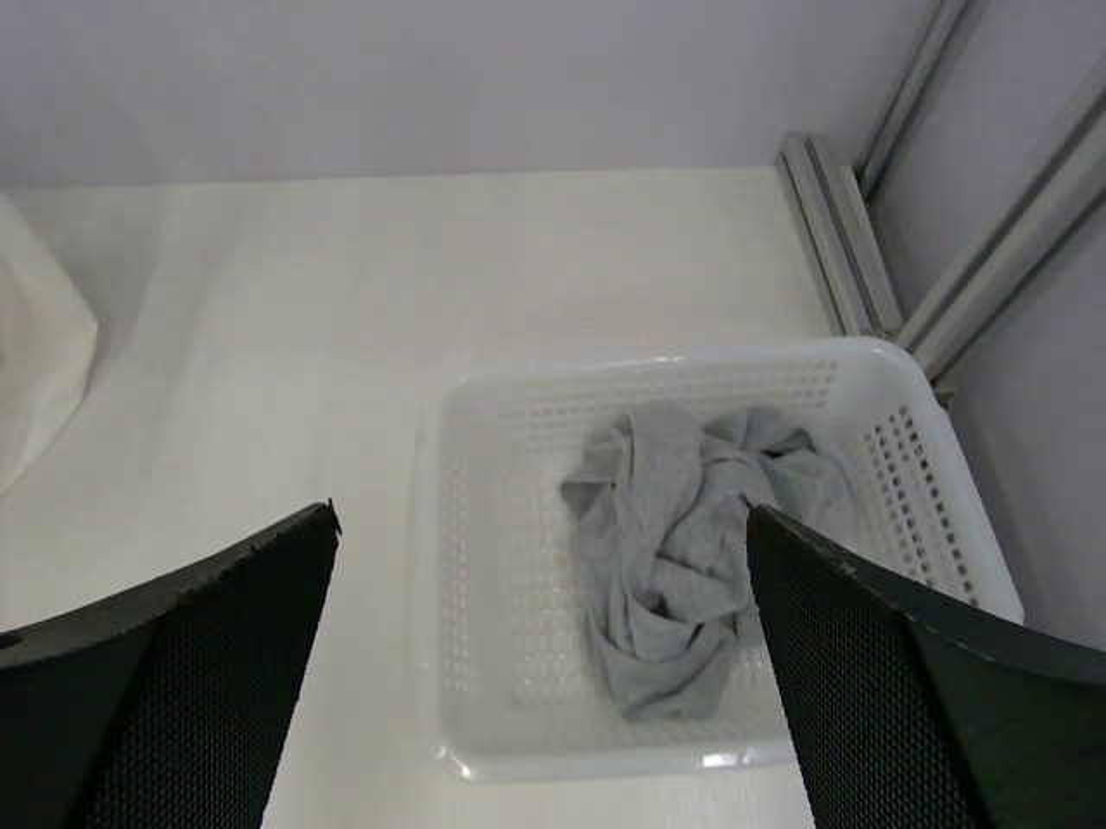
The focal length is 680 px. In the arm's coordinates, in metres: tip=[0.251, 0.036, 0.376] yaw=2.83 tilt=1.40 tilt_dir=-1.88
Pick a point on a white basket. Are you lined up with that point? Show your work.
White basket: at (512, 707)
Where the gripper would land if lowered vertically: (558, 718)
Error right in the picture ~ -0.032 m
Error up in the picture ~ 0.008 m
Picture right, in the arm's axes = (cos(yaw), sin(yaw)) = (cos(2.83), sin(2.83)) = (-0.952, 0.307)
Picture up, in the arm's axes = (-sin(yaw), cos(yaw)) = (-0.307, -0.952)
Move = error right * picture right + error up * picture up = -0.032 * (-0.952, 0.307) + 0.008 * (-0.307, -0.952) = (0.028, -0.017) m
Goal = tip + move = (0.251, 0.036) + (0.028, -0.017) = (0.279, 0.019) m
Distance to move = sqrt(0.028**2 + (-0.017)**2) = 0.033 m
Lined up (within 0.02 m)? 0.033 >= 0.02, so no
